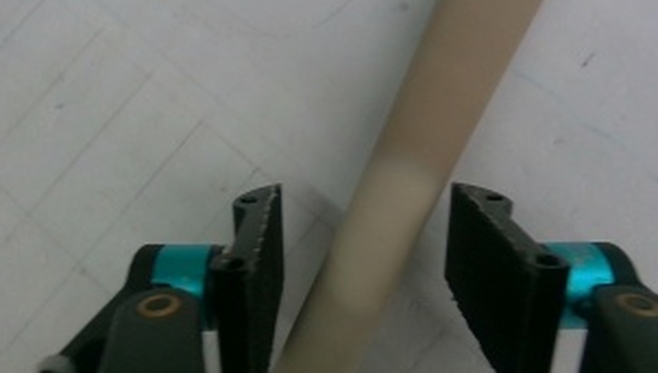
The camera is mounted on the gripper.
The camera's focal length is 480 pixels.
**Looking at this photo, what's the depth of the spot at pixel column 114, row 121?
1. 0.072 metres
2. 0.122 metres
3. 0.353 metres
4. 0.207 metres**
2

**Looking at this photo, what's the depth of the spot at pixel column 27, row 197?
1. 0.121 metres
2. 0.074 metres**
1

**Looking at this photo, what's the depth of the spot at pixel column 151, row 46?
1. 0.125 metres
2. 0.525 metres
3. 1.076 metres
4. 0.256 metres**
1

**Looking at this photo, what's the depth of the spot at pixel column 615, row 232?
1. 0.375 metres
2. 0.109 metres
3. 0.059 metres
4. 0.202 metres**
2

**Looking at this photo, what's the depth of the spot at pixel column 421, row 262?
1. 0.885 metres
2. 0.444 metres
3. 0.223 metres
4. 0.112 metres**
4

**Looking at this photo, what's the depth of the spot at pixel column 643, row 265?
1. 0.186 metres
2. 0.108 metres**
2

